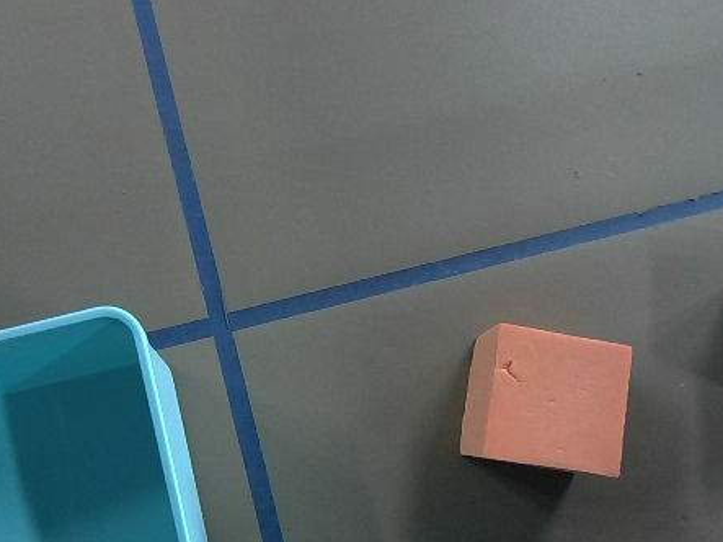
How wide is the orange cube at (544, 390) where the fingers would close on it?
Answer:
7 centimeters
Estimate depth: the orange cube at (544, 390).
Answer:
34 centimeters
